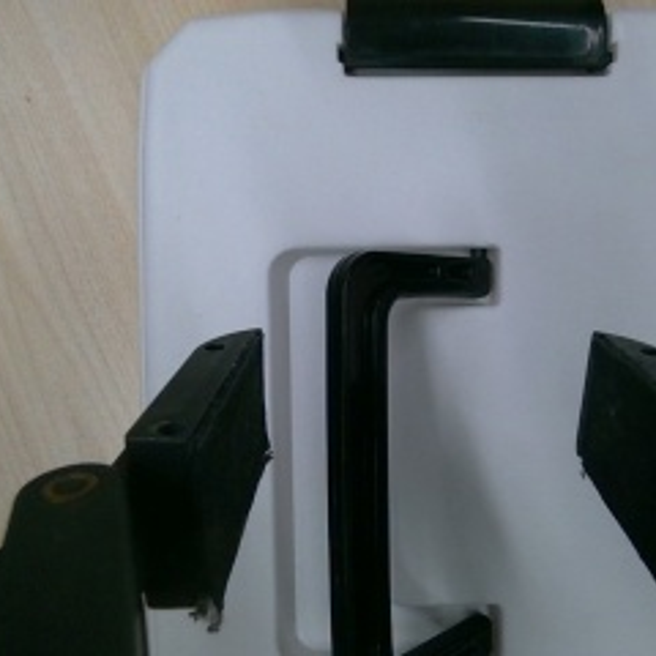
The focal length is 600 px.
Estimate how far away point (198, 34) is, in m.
0.149
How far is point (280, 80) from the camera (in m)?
0.148
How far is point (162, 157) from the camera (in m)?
0.149
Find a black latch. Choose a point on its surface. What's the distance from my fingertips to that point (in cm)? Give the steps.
Where the fingertips would meet: pixel (411, 373), depth: about 11.2 cm
Black latch: pixel (403, 34), depth: about 14.7 cm
Forward = object depth - fingertip depth = 14.7 - 11.2 = 3.5 cm
Right of the fingertips: about 0.1 cm
Down from the fingertips: about -8.2 cm
Total distance = sqrt(forward^2 + right^2 + down^2) = sqrt(3.5^2 + 0.1^2 + (-8.2)^2) = 8.9 cm
